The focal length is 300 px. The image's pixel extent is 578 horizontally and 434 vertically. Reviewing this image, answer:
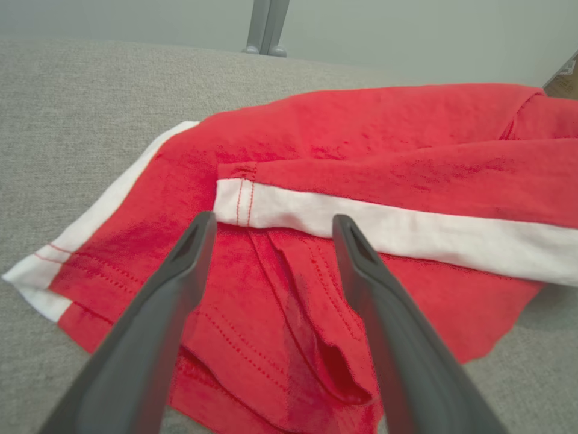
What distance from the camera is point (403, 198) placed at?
14.0cm

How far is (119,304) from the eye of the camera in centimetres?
10.1

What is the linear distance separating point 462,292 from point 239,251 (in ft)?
0.329

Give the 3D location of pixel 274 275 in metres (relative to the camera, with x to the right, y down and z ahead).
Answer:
(-0.006, 0.025, 0.125)

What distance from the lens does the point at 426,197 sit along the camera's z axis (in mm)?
141

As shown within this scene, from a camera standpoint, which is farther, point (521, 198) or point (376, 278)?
point (521, 198)

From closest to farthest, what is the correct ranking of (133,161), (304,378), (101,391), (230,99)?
(101,391) < (304,378) < (133,161) < (230,99)

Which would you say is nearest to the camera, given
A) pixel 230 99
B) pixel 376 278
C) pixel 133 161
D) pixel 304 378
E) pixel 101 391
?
pixel 101 391

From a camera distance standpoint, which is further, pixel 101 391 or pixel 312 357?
pixel 312 357

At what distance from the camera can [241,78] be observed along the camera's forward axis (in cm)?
20.6

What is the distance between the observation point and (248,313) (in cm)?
11.3

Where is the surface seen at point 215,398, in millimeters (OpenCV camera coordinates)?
(-25, 62, 99)

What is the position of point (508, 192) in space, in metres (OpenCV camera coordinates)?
(0.104, -0.012, 0.144)

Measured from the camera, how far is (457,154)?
0.471ft

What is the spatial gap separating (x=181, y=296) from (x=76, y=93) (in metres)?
0.147

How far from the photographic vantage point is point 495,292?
0.458ft

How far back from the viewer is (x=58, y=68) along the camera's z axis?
155 millimetres

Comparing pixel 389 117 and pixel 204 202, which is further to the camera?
pixel 389 117

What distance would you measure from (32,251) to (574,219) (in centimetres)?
23.3

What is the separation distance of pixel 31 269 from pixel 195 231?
66 millimetres

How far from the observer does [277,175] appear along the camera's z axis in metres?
0.131

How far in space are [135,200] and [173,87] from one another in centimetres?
10.0
